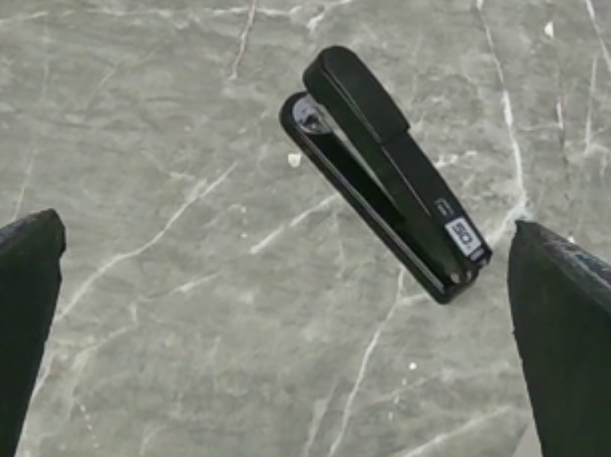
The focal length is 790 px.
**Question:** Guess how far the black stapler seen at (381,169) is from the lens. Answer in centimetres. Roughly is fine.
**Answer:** The depth is 43 centimetres.

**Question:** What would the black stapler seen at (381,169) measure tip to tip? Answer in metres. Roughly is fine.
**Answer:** close to 0.14 metres

